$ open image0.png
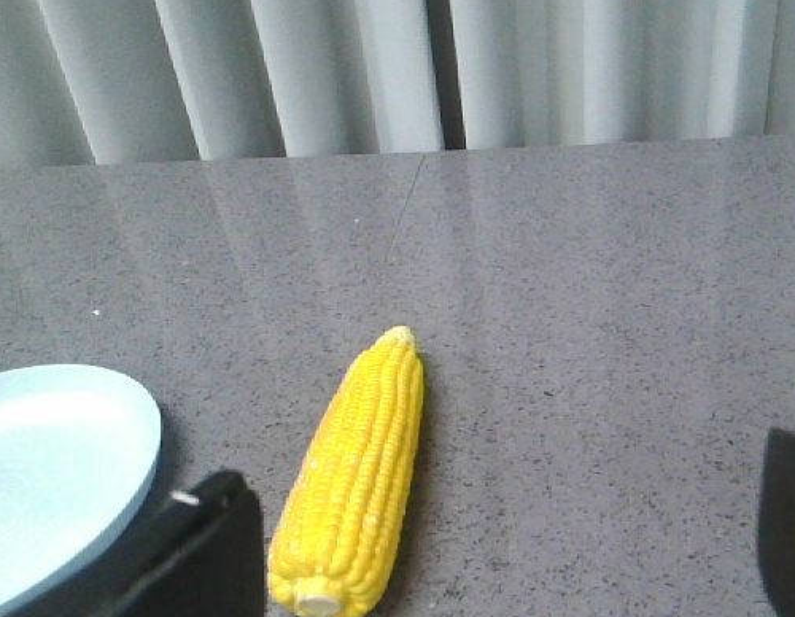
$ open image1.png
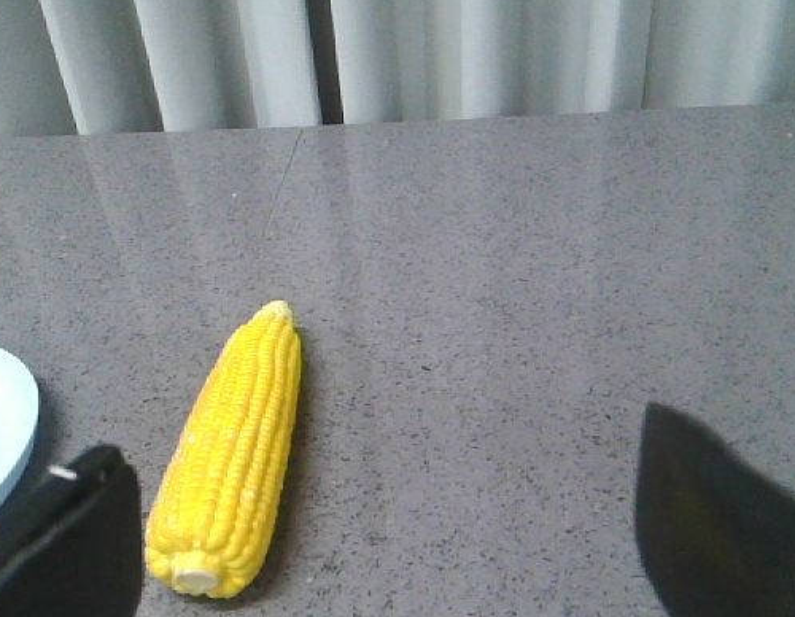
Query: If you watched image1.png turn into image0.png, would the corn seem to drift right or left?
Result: right
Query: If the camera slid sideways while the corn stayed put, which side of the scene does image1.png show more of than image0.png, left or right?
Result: right
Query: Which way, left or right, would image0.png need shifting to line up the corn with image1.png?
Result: left
